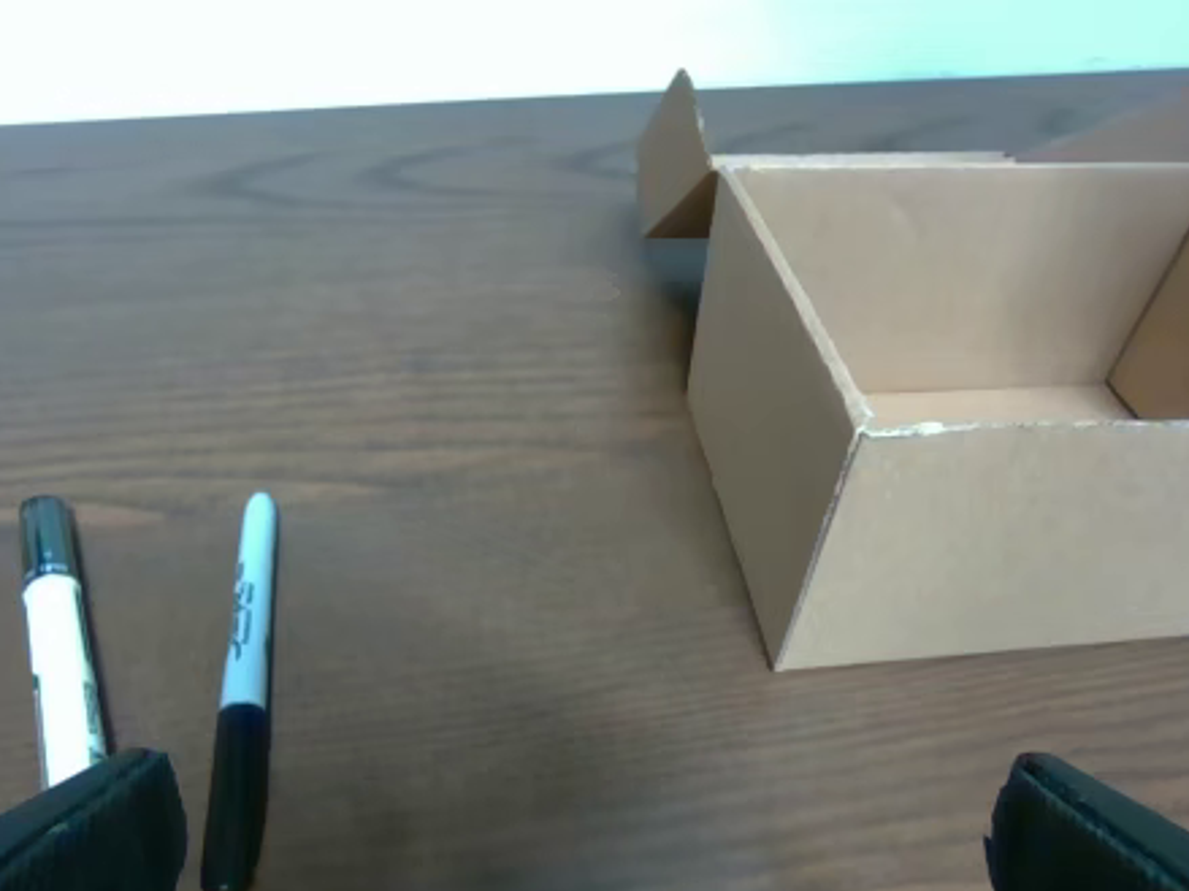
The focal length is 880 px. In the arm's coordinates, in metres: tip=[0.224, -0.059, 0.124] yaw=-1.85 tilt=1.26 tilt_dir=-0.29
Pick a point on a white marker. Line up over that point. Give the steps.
White marker: pixel (66, 686)
Going straight down, the gripper lands: below the picture
Offset right in the picture ≈ -0.135 m
Offset up in the picture ≈ 0.088 m
Picture right, in the arm's axes = (cos(yaw), sin(yaw)) = (cos(-1.85), sin(-1.85)) = (-0.276, -0.961)
Picture up, in the arm's axes = (-sin(yaw), cos(yaw)) = (0.961, -0.276)
Move = offset right × picture right + offset up × picture up = -0.135 × (-0.276, -0.961) + 0.088 × (0.961, -0.276) = (0.122, 0.105) m
Target = tip + move = (0.224, -0.059) + (0.122, 0.105) = (0.346, 0.046) m
Distance to move = √(0.122² + 0.105²) = 0.161 m
Lined up to begin with (within 0.02 m)? 0.161 ≥ 0.02, so no
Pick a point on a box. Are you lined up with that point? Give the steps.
Box: pixel (1065, 380)
Going straight down, the gripper lands: below the picture
Offset right in the picture ≈ 0.218 m
Offset up in the picture ≈ 0.266 m
Picture right, in the arm's axes = (cos(yaw), sin(yaw)) = (cos(-1.85), sin(-1.85)) = (-0.276, -0.961)
Picture up, in the arm's axes = (-sin(yaw), cos(yaw)) = (0.961, -0.276)
Move = offset right × picture right + offset up × picture up = 0.218 × (-0.276, -0.961) + 0.266 × (0.961, -0.276) = (0.195, -0.283) m
Target = tip + move = (0.224, -0.059) + (0.195, -0.283) = (0.419, -0.342) m
Distance to move = √(0.195² + (-0.283)²) = 0.344 m
Lined up (within 0.02 m)? 0.344 ≥ 0.02, so no
